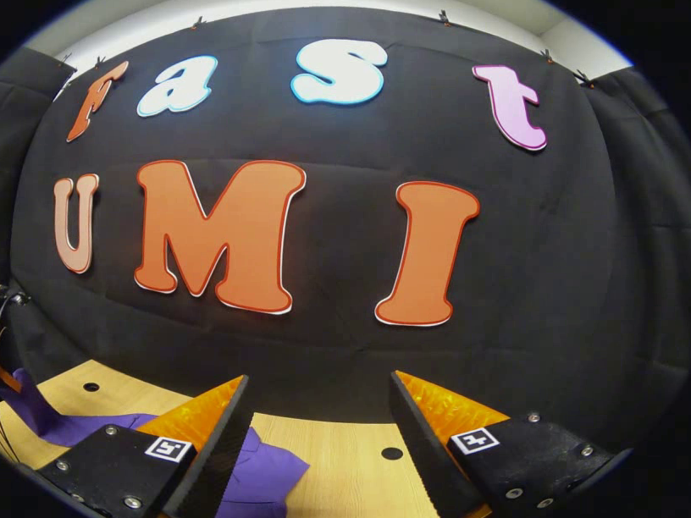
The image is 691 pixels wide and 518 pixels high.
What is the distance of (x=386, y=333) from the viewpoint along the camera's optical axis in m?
0.56

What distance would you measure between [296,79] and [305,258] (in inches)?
17.68

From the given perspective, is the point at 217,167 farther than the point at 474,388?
No

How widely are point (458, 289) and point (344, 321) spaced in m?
0.26

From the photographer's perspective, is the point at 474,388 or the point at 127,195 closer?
the point at 127,195

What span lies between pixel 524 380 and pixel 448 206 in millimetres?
641

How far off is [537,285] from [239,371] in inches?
30.73

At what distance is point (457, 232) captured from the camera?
531mm

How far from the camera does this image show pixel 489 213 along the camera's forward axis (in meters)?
0.53

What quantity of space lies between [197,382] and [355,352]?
1.417 feet

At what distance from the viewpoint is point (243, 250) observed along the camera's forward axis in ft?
1.67

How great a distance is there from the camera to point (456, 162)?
511mm

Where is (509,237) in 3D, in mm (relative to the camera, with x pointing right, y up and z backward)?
(378, 57, -543)

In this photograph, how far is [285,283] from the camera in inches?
20.81

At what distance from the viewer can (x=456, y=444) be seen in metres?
0.07

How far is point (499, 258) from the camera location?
1.801 ft

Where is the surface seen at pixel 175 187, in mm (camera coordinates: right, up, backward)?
(-354, 178, -478)

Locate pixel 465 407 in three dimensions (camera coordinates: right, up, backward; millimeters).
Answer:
(57, -74, -97)

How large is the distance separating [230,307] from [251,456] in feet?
1.39

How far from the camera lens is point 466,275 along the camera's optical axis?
0.55 metres

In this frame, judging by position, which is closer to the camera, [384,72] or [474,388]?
[384,72]
